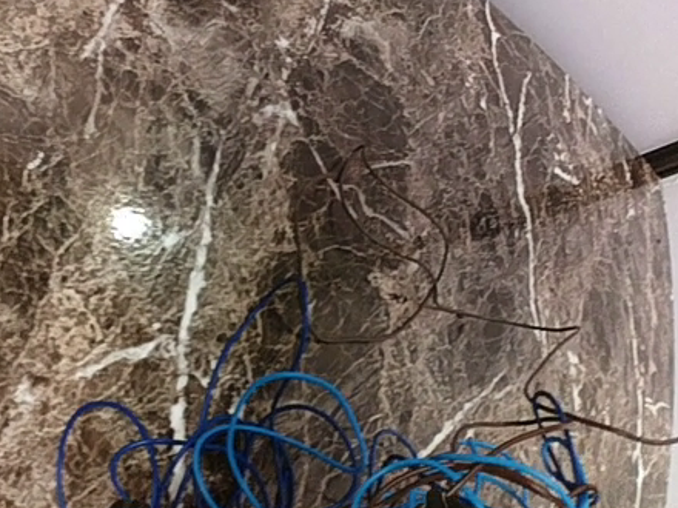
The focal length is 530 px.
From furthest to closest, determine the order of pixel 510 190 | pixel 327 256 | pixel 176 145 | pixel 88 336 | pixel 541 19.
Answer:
pixel 541 19
pixel 510 190
pixel 327 256
pixel 176 145
pixel 88 336

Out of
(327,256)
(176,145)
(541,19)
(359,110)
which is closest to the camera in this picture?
(176,145)

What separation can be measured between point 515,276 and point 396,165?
11.1 cm

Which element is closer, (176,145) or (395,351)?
(176,145)

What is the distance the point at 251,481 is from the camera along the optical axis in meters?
0.19

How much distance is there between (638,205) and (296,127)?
0.42 metres

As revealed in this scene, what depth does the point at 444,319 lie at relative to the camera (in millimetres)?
278

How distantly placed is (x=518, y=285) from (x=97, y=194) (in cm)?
25.4

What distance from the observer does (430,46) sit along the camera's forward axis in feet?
1.09

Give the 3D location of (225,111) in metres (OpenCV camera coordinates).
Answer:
(-0.050, -0.064, 0.226)

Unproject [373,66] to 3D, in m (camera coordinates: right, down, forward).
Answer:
(0.021, -0.108, 0.292)

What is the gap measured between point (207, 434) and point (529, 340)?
21.8cm

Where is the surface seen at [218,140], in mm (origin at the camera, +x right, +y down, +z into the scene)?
(-52, -49, 220)

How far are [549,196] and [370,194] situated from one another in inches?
7.24

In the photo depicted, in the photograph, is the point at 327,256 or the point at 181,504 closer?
the point at 181,504

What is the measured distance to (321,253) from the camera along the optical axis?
240 mm

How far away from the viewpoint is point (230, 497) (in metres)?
0.19

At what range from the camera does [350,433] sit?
0.23 m

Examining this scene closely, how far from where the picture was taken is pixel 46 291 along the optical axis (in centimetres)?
16.5

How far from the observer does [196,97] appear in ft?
0.72

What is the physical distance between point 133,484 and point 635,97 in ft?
2.02

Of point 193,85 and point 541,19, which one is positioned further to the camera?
point 541,19

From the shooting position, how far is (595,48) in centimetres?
48.3
